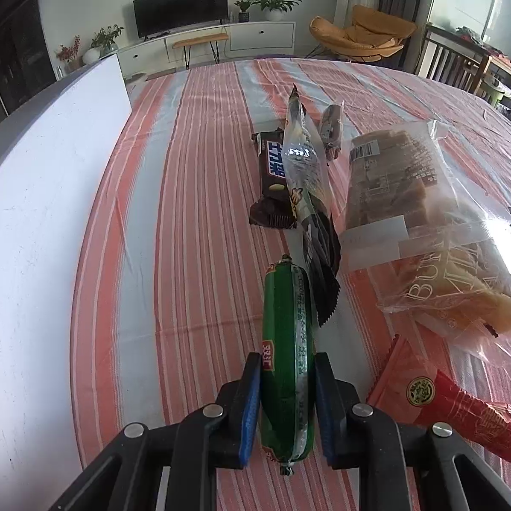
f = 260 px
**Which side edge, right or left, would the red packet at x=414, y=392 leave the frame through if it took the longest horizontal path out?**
Left

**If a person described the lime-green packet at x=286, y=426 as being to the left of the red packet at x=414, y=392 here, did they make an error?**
No

